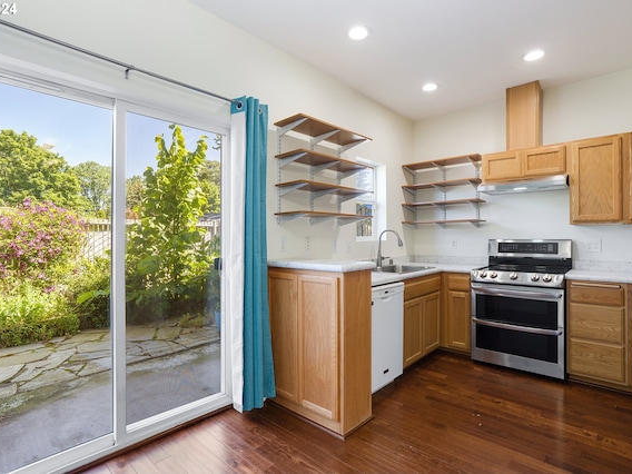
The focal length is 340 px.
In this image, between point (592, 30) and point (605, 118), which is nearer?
point (592, 30)

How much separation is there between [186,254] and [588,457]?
2.75m

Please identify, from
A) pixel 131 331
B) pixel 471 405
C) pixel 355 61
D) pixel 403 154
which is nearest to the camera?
pixel 131 331

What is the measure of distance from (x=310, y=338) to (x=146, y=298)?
110 cm

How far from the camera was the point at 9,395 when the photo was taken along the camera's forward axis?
1765 millimetres

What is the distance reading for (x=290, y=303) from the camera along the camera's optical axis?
8.17 ft

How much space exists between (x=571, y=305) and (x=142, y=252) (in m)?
3.44

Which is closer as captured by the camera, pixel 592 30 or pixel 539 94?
pixel 592 30

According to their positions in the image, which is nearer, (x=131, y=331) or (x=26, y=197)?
(x=26, y=197)

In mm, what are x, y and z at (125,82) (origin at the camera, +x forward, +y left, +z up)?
(2028, 1111, 898)

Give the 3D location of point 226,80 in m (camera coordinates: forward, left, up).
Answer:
(2.53, 0.65, 1.14)

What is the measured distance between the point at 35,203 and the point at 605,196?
4.23m

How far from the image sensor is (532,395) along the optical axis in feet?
8.92

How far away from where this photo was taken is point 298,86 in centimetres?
306

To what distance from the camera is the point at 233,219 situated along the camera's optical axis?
2.40 metres

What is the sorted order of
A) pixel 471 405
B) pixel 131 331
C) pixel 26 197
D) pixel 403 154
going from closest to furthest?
1. pixel 26 197
2. pixel 131 331
3. pixel 471 405
4. pixel 403 154

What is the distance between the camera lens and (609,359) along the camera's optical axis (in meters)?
2.78

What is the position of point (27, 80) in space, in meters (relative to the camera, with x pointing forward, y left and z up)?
(1.76, 1.45, 0.78)

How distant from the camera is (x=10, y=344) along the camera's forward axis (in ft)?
5.75

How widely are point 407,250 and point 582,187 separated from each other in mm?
1966

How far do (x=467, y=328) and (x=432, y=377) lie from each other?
76cm

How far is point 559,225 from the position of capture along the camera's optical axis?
3.53 m

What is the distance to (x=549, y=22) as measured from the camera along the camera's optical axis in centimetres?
249
